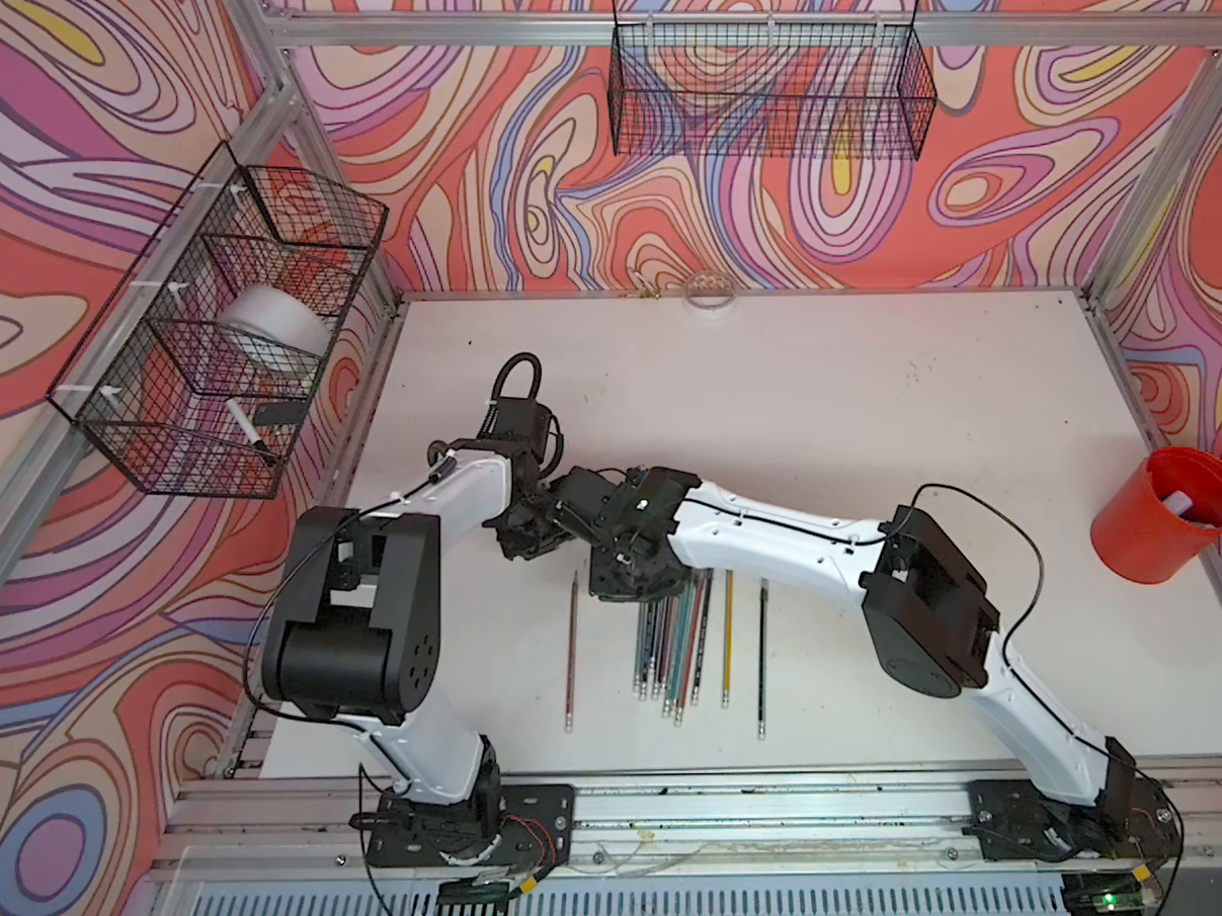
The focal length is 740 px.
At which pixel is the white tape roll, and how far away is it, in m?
(274, 313), 0.759 m
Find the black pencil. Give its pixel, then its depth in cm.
(763, 600), 89.6 cm
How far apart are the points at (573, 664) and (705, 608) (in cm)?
16.4
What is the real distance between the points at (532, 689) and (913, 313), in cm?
79.4
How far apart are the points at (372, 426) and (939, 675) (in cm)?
85.4
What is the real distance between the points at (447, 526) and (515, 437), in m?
0.22
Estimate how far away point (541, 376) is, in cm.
88.6
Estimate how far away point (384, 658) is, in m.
0.47
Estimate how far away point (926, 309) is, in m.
1.22
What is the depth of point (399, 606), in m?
0.48
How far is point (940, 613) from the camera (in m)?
0.57
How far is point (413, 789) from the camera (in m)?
0.61
